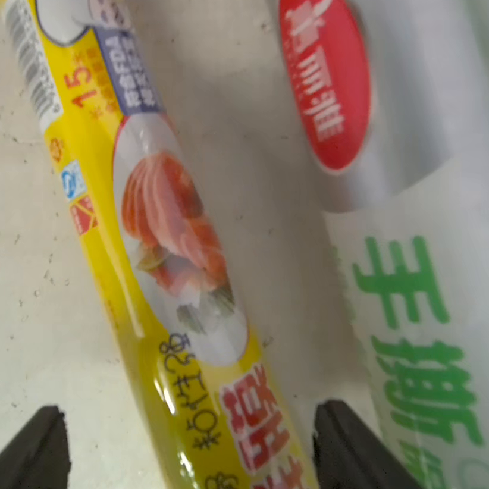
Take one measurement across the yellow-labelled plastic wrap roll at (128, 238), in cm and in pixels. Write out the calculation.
True size: about 3.6 cm
Edges: (86, 254), (204, 212)
Size in pixels = sqrt((204 - 86)^2 + (254 - 212)^2) = 125 px
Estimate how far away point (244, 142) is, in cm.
14.4
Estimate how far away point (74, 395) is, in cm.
14.5
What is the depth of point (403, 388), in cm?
9.7
